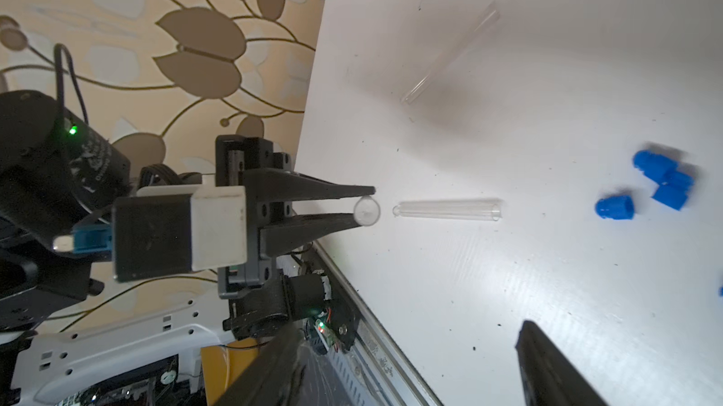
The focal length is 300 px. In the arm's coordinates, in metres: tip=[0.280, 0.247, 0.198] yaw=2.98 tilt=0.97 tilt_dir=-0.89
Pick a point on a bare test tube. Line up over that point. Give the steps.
Bare test tube: pixel (411, 209)
Going straight down, the gripper lands at: (597, 266)
Offset right in the picture ≈ -0.196 m
Offset up in the picture ≈ 0.037 m
Picture right, in the arm's axes = (cos(yaw), sin(yaw)) = (cos(2.98), sin(2.98)) = (-0.987, 0.161)
Picture up, in the arm's axes = (-sin(yaw), cos(yaw)) = (-0.161, -0.987)
Move = offset right × picture right + offset up × picture up = -0.196 × (-0.987, 0.161) + 0.037 × (-0.161, -0.987) = (0.187, -0.068) m
Goal = tip + move = (0.280, 0.247) + (0.187, -0.068) = (0.467, 0.179) m
Length of the move = √(0.187² + (-0.068)²) = 0.199 m
Lined up to begin with (within 0.02 m)? 0.199 ≥ 0.02, so no
